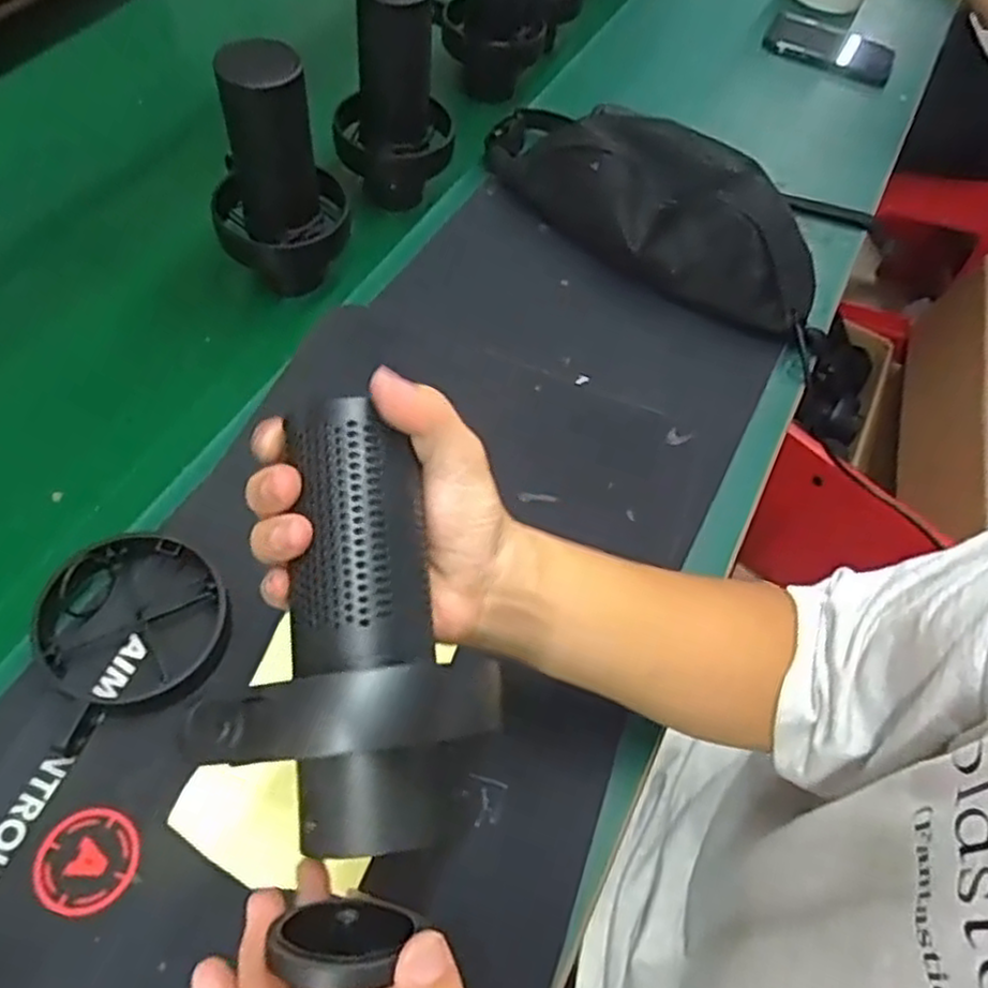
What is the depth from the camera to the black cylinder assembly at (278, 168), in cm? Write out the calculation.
Edge pixels: (226, 43), (309, 293)
Physical size across the line of sight ≈ 18.4 cm
Apparent size = √((309 - 226)² + (293 - 43)²) = 263 px
Focal length ≈ 760 px
Depth = focal length × physical size / apparent size = 760 × 18.4 / 263 = 53.2 cm
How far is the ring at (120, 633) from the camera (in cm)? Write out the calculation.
Edge pixels: (33, 620), (230, 619)
Physical size across the line of sight ≈ 11.0 cm
Apparent size = √((230 - 33)² + (620 - 619)²) = 197 px
Depth = focal length × physical size / apparent size = 760 × 11.0 / 197 = 42.4 cm
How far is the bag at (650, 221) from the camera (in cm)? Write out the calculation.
Edge pixels: (495, 125), (815, 286)
Physical size across the line of sight ≈ 30.8 cm
Apparent size = √((815 - 495)² + (286 - 125)²) = 358 px
Depth = focal length × physical size / apparent size = 760 × 30.8 / 358 = 65.4 cm
